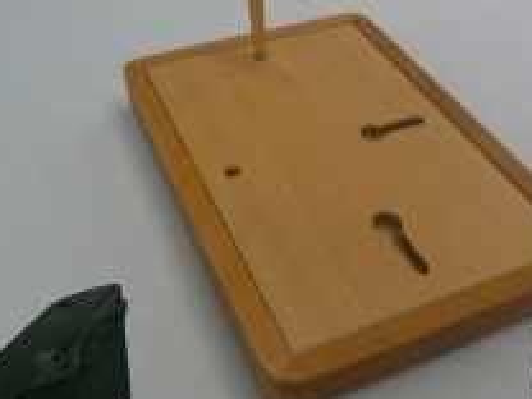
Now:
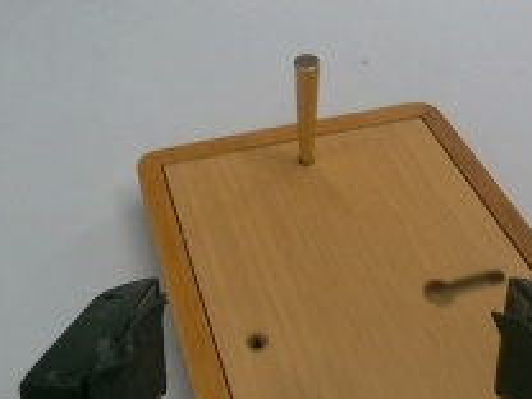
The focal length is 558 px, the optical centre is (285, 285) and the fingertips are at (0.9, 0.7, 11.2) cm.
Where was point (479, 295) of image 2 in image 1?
[404, 133]
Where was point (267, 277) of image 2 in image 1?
[236, 132]
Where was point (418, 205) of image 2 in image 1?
[352, 80]
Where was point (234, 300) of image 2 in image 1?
[211, 148]
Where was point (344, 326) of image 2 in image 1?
[299, 158]
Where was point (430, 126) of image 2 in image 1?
[360, 28]
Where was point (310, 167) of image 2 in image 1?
[264, 61]
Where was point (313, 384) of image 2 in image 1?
[278, 194]
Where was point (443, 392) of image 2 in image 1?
[379, 192]
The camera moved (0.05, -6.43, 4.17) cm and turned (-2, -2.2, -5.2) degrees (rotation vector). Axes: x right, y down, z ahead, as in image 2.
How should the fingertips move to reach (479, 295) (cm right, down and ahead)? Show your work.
In image 1: (404, 133)
Lens distortion: small
With the camera's turn undone = (404, 133) rotated by (2, 2.2, 5.2) degrees = (442, 123)
Disparity in y = 123 - 295 = -172 px
Pixels from centre = 123 - 285 = -162 px
Depth = (focal length · move down - pixels from centre · move ahead) / disparity = (558 · (-6.43) - (-162) · 4.17) / (-172) = (-3587.94 - (-675.54)) / (-172) = -2912.4 / (-172) = 16.9 cm
Right of the camera = (x - centre x) · depth / focal length = (479 - 285) · 16.9 / 558 = 5.9 cm
Down from the camera = (y - centre y) · depth / focal length = (295 - 285) · 16.9 / 558 = 0.3 cm
From the fingertips = (right, down, depth) - fingertips = (5.9, 0.3, 16.9) - (0.9, 0.7, 11.2) = (5.0, -0.4, 5.7) cm
Is that point where the fingertips would close? no
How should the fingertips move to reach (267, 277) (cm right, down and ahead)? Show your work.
In image 1: (236, 132)
Lens distortion: small
With the camera's turn undone = (236, 132) rotated by (2, 2.2, 5.2) degrees = (272, 108)
Disparity in y = 108 - 277 = -169 px
Pixels from centre = 108 - 285 = -177 px
Depth = (focal length · move down - pixels from centre · move ahead) / disparity = (558 · (-6.43) - (-177) · 4.17) / (-169) = (-3587.94 - (-738.09)) / (-169) = -2849.85 / (-169) = 16.9 cm
Right of the camera = (x - centre x) · depth / focal length = (267 - 285) · 16.9 / 558 = -0.5 cm
Down from the camera = (y - centre y) · depth / focal length = (277 - 285) · 16.9 / 558 = -0.2 cm
From the fingertips = (right, down, depth) - fingertips = (-0.5, -0.2, 16.9) - (0.9, 0.7, 11.2) = (-1.4, -0.9, 5.7) cm
Is that point where the fingertips would close? no
